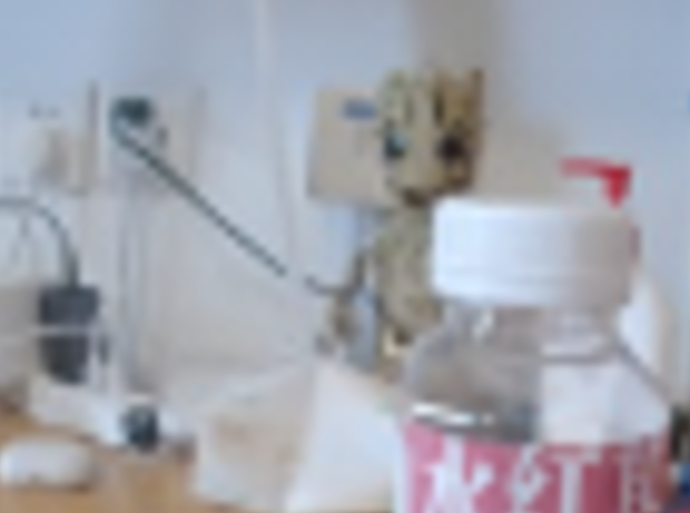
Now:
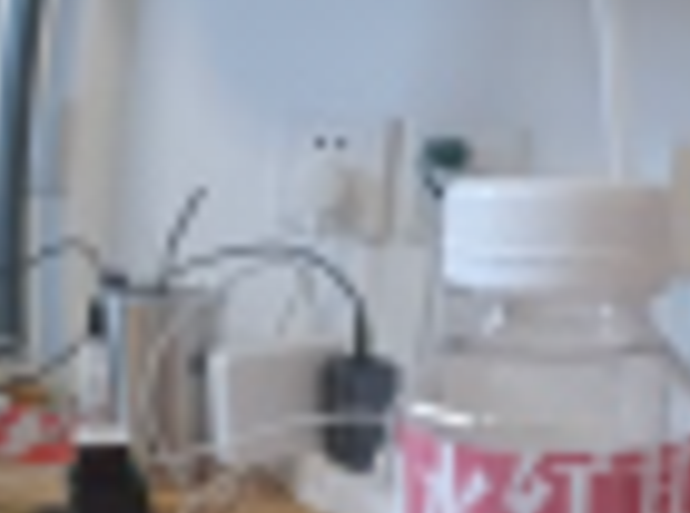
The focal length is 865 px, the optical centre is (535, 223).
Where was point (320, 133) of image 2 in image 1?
[34, 104]
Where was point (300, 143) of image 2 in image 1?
[17, 112]
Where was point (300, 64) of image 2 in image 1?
[15, 42]
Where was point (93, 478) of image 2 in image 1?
out of view
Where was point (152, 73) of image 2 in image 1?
out of view
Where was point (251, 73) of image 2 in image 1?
out of view
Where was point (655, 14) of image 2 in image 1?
out of view
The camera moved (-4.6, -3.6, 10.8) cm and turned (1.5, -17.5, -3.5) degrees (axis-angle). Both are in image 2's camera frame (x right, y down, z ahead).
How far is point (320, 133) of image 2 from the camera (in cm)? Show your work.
Same point in image 1: (34, 104)
Lens distortion: too large to triangulate
Estimated depth ≈ 59.1 cm
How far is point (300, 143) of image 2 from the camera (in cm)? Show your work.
Same point in image 1: (17, 112)
Lens distortion: too large to triangulate
Estimated depth ≈ 59.4 cm
